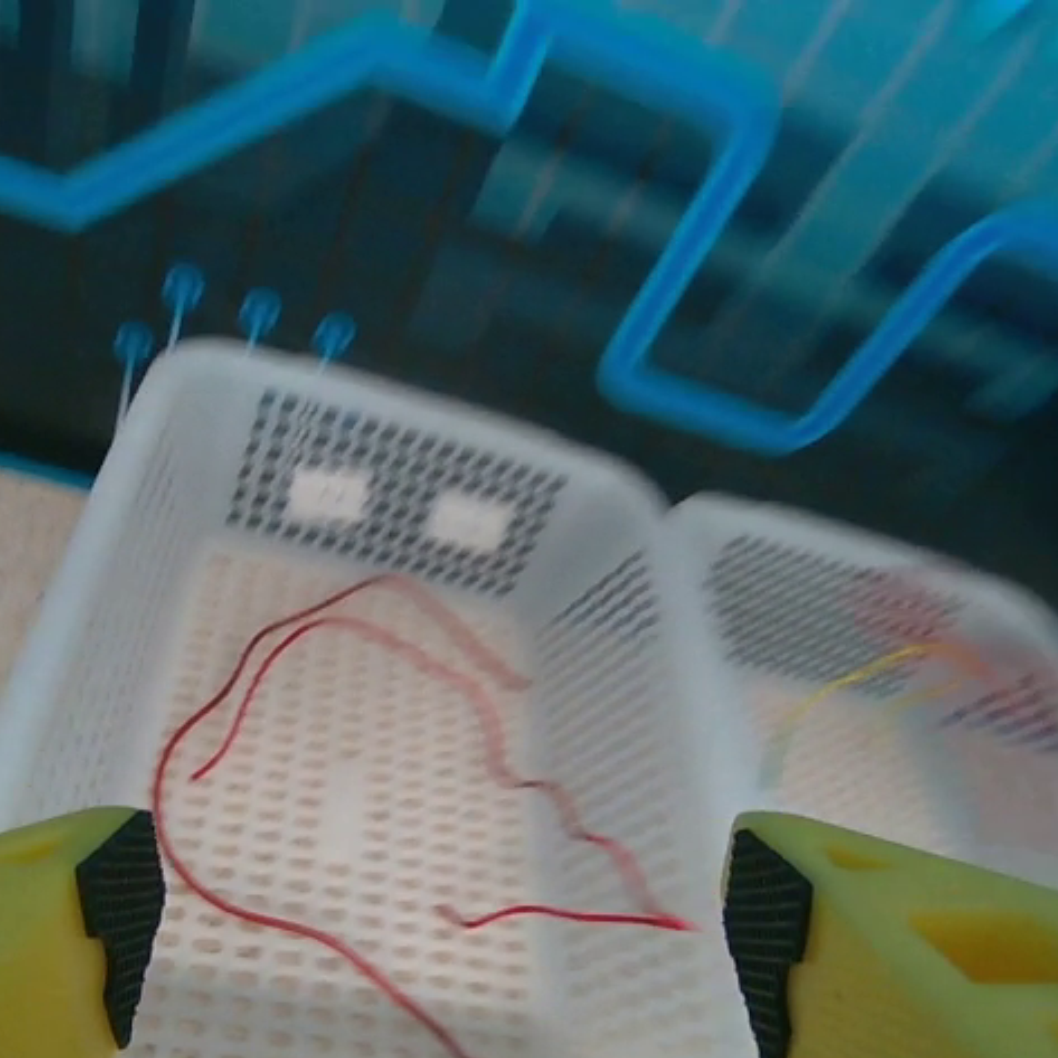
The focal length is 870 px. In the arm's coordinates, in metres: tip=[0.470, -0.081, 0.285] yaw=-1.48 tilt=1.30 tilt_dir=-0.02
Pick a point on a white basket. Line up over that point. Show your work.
White basket: at (352, 815)
Going straight down, the gripper lands: below the image
Gap right in the image ~ 0.062 m
Gap up in the image ~ 0.150 m
Image right, in the arm's axes = (cos(yaw), sin(yaw)) = (cos(-1.48), sin(-1.48)) = (0.091, -0.996)
Image up, in the arm's axes = (-sin(yaw), cos(yaw)) = (0.996, 0.091)
Move = gap right * image right + gap up * image up = 0.062 * (0.091, -0.996) + 0.150 * (0.996, 0.091) = (0.155, -0.048) m
Target = tip + move = (0.470, -0.081) + (0.155, -0.048) = (0.625, -0.129) m
Distance to move = sqrt(0.155**2 + (-0.048)**2) = 0.162 m
Lined up before the move (within 0.02 m)? 0.162 >= 0.02, so no
